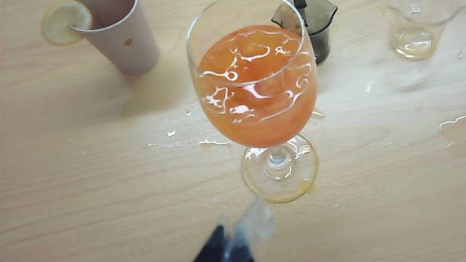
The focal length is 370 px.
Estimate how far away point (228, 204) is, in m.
0.355
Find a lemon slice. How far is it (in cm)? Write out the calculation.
Location: (65, 14)
Edges: (66, 1), (66, 44)
Span in the image = 44 − 1 = 43 px
Real span ≈ 4.4 cm
Distance = focal length × real span ÷ span in the image = 370 × 4.4 ÷ 43 = 37.9 cm
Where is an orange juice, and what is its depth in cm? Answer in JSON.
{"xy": [255, 83], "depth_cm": 19.6}
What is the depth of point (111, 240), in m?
0.352
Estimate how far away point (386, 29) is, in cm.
43.6
